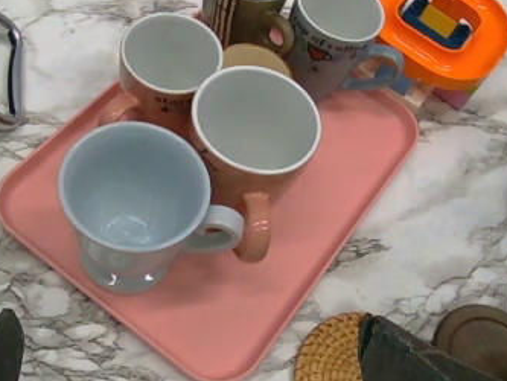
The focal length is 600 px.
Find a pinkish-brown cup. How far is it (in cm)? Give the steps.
Position in the image: (256, 125)
Opposite edges: (190, 133), (292, 182)
Span in pixels = √((292 - 190)² + (182 - 133)²) = 113 px
Real span ≈ 6.8 cm
Depth = focal length · real span / span in pixels = 600 · 6.8 / 113 = 36.1 cm
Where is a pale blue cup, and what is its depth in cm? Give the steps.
Position in the image: (337, 19)
Opposite edges: (284, 57), (384, 18)
Span in pixels = √((384 - 284)² + (57 - 18)²) = 107 px
Real span ≈ 7.8 cm
Depth = focal length · real span / span in pixels = 600 · 7.8 / 107 = 43.7 cm
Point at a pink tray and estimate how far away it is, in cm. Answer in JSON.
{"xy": [218, 310], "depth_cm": 42.0}
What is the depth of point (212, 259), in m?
0.435
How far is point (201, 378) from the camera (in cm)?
39.2
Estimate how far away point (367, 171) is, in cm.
49.5
